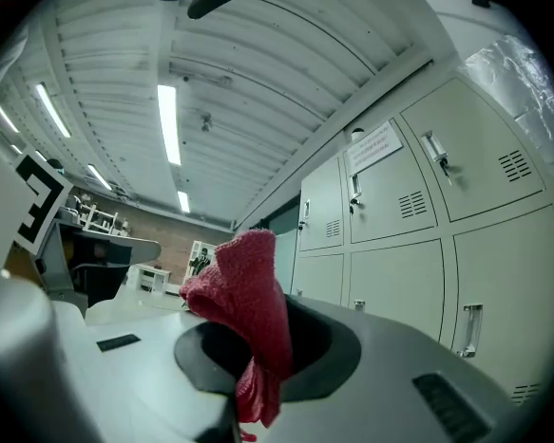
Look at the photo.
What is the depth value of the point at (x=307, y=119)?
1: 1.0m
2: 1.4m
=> 2
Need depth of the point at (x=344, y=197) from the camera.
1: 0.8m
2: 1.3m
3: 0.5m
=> 3
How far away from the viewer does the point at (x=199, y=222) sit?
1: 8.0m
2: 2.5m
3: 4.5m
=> 3
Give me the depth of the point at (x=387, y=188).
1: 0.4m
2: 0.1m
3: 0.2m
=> 1
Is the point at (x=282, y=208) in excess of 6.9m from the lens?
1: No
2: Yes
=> 1
